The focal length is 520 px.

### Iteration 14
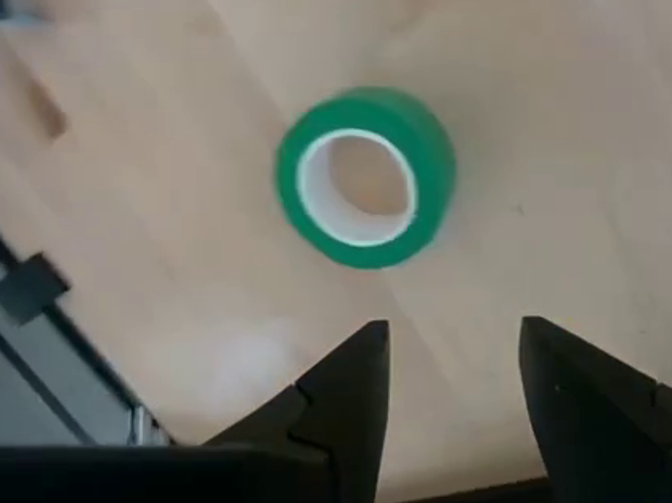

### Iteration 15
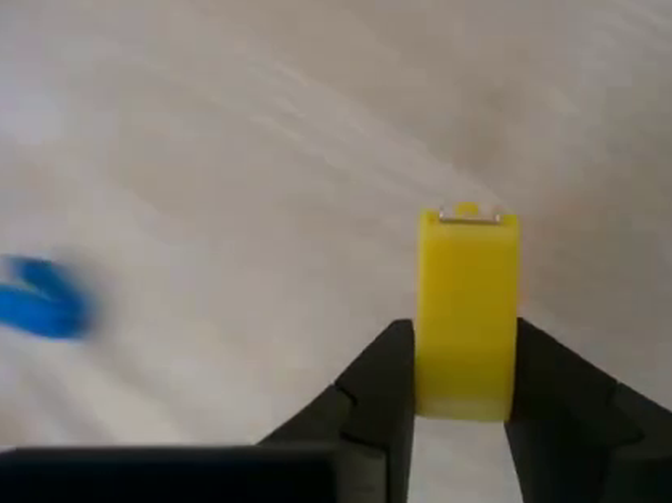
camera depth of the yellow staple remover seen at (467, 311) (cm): 8.6
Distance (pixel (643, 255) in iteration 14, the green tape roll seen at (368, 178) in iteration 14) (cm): 10.8
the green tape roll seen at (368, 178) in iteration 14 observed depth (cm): 20.6
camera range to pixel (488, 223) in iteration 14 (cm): 19.4
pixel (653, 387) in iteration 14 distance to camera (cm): 6.8
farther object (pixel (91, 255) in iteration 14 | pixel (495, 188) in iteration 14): pixel (91, 255) in iteration 14
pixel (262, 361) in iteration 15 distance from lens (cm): 17.9
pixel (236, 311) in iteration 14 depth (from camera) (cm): 26.5
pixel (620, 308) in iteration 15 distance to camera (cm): 11.1
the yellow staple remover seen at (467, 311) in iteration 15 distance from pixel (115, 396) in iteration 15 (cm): 19.3
